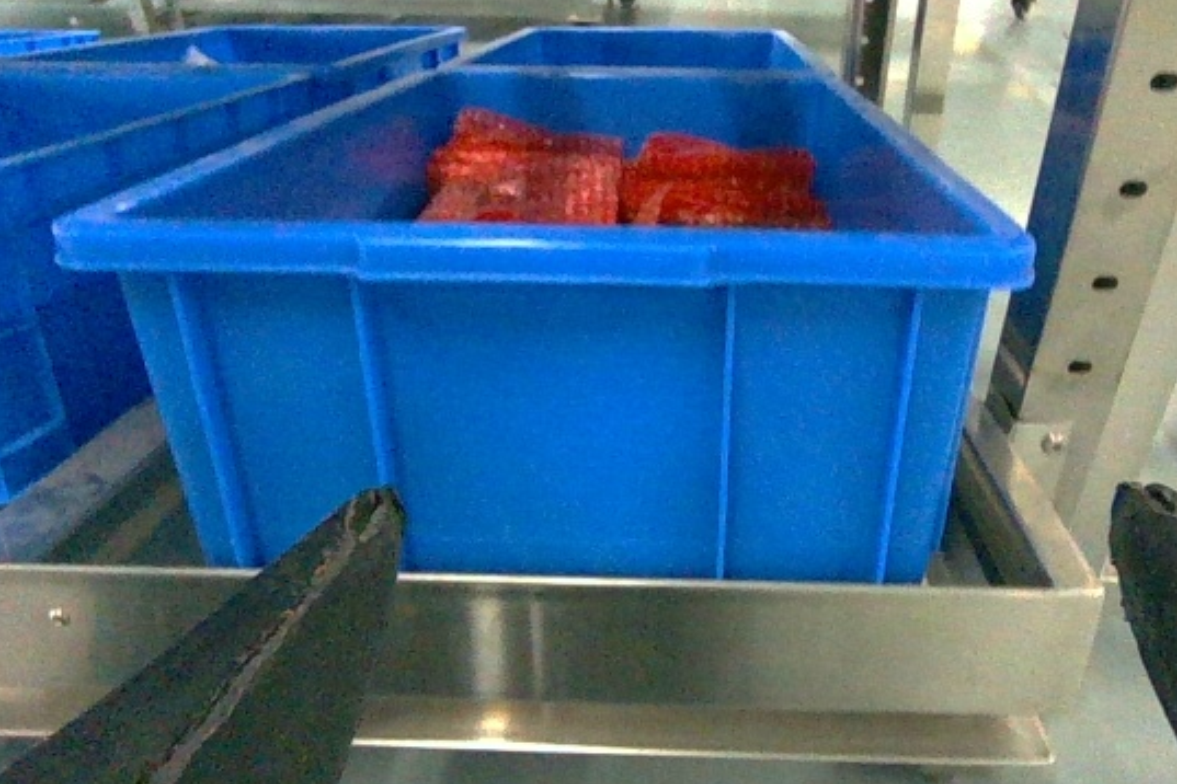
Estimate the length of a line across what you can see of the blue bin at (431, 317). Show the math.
True size ≈ 31.5 cm
Edges: (132, 310), (978, 332)
Apparent size = √((978 - 132)² + (332 - 310)²) = 846 px
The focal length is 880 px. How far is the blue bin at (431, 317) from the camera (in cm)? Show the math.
Distance from the camera = focal length × true size / apparent size = 880 × 31.5 / 846 = 32.8 cm
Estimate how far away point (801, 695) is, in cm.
37.7
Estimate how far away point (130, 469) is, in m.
0.42
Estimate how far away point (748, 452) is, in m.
0.34
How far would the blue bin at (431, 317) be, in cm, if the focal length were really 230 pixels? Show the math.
Distance from the camera = focal length × true size / apparent size = 230 × 31.5 / 846 = 8.6 cm
